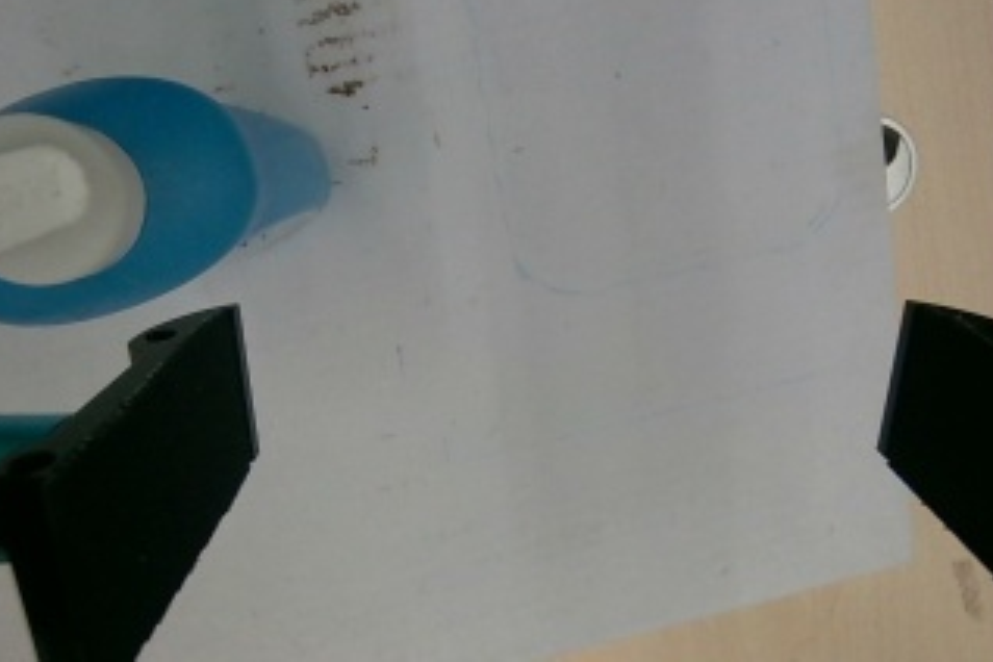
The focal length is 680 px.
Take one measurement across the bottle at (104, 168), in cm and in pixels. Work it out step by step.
Real size ~ 5.0 cm
Edges: (65, 89), (167, 293)
Size in the image = sqrt((167 - 65)**2 + (293 - 89)**2) = 228 px
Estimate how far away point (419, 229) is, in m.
0.33
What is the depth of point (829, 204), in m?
0.35
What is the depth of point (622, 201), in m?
0.34
